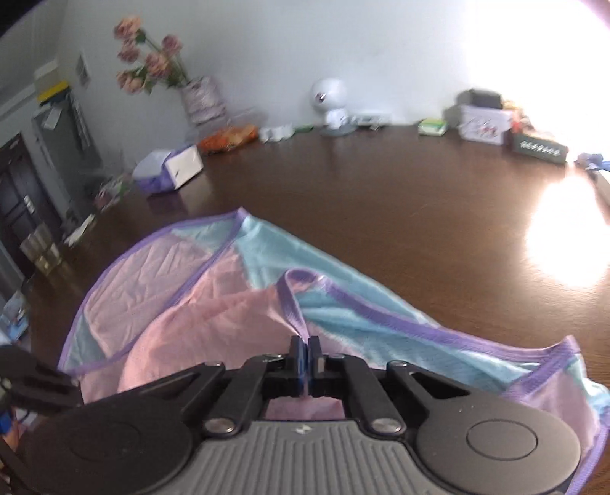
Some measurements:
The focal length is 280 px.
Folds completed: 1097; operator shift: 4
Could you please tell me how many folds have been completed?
1097 folds have been completed.
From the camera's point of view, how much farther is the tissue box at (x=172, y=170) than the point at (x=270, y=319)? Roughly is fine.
339 mm
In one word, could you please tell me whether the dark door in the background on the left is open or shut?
Shut
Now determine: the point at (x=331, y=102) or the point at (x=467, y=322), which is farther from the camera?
the point at (x=331, y=102)
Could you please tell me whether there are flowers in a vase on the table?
Yes, there are.
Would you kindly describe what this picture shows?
A black gripper is holding a pink and light blue cloth with purple edging on a dark brown table, with a vase of flowers and various small items near the wall behind it.
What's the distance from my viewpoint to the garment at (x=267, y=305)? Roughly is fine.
202 mm
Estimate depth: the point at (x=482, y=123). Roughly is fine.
380 mm
